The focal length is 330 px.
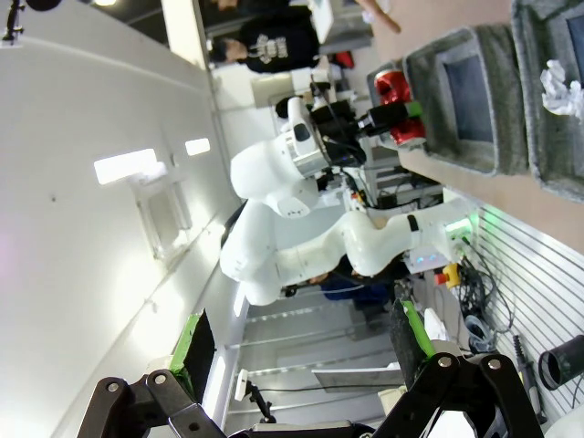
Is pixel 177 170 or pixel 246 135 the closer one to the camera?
pixel 177 170

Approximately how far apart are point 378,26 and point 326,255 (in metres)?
0.74

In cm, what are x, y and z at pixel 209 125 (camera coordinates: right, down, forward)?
(-145.1, -183.4, 577.7)

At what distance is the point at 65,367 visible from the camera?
1483mm

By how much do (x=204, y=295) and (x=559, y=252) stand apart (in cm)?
384.8

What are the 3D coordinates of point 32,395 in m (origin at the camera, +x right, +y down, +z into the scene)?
(-1.300, 0.857, 1.162)

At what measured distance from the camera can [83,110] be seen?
225.0cm

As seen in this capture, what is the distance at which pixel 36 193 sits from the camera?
1627 mm

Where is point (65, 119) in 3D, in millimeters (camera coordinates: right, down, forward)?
(-1667, -791, 2004)

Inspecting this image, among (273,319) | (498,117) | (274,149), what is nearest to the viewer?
(498,117)

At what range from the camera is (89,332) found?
71.27 inches

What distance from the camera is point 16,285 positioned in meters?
1.32

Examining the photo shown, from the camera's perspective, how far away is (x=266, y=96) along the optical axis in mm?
5667

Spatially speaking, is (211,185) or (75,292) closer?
(75,292)

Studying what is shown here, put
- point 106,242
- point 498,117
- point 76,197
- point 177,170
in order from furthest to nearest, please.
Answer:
point 177,170
point 106,242
point 76,197
point 498,117

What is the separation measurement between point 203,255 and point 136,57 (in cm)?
266.5

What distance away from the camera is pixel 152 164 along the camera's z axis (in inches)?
132.77

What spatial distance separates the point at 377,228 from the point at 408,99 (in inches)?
20.06

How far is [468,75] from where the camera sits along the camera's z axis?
1.630 feet

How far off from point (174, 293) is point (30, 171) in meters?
1.94

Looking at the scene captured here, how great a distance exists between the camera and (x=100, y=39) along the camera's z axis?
2.60 meters

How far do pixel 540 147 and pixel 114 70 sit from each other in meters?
3.60

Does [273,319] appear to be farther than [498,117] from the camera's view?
Yes
